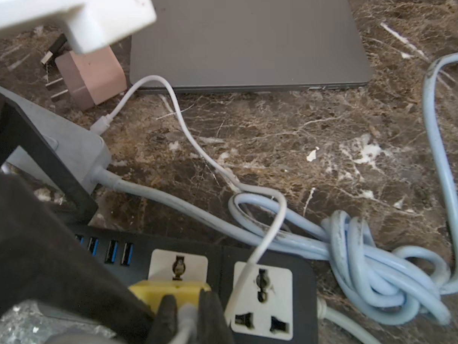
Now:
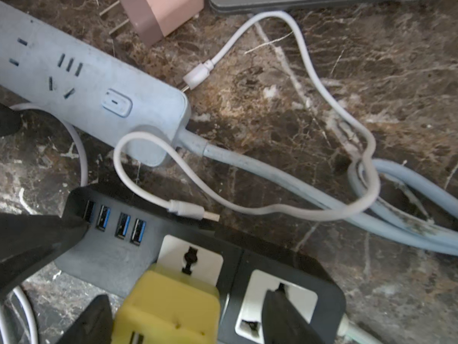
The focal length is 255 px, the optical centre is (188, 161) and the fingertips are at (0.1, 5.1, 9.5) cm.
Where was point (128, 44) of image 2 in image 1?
[67, 109]
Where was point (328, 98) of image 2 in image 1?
[215, 151]
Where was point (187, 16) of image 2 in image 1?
[114, 92]
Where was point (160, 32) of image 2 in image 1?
[92, 100]
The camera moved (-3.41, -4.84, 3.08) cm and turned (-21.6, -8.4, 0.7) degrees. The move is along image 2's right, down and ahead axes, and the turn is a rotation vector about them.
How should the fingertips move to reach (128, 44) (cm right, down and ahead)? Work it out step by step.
In image 1: (67, 109)
Lens distortion: small
With the camera's turn undone = (67, 109) rotated by (21.6, 8.4, -0.7) degrees = (94, 3)
Disparity in y = 3 − 44 = -41 px
Pixels from centre = 3 − 161 = -158 px
Depth = (focal length × move down − pixels from centre × move ahead) ÷ disparity = (255 × (-4.84) − (-158) × 3.08) ÷ (-41) = (-1234.2 − (-486.64)) ÷ (-41) = -747.56 ÷ (-41) = 18.2 cm
Right of the camera ≈ -4.3 cm
Down from the camera ≈ -7.8 cm
Offset = (right, down, depth) − fingertips = (-4.3, -7.8, 18.2) − (0.1, 5.1, 9.5) = (-4.4, -12.9, 8.7) cm
Is that point where the fingertips would close? no
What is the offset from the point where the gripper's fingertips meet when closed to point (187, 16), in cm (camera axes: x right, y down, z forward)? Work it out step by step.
In image 1: (114, 92)
Lens distortion: small
With the camera's turn undone = (114, 92) rotated by (21.6, 8.4, -0.7) degrees = (141, -23)
Disparity in x = 141 − 187 = -46 px
Pixels from centre = 141 − 188 = -47 px
Depth = (focal length × move right − pixels from centre × move ahead) ÷ disparity = (255 × (-3.41) − (-47) × 3.08) ÷ (-46) = (-869.55 − (-144.76)) ÷ (-46) = -724.79 ÷ (-46) = 15.8 cm
Right of the camera ≈ -0.1 cm
Down from the camera ≈ -8.4 cm
Offset = (right, down, depth) − fingertips = (-0.1, -8.4, 15.8) − (0.1, 5.1, 9.5) = (-0.2, -13.5, 6.3) cm
Is that point where the fingertips would close? no
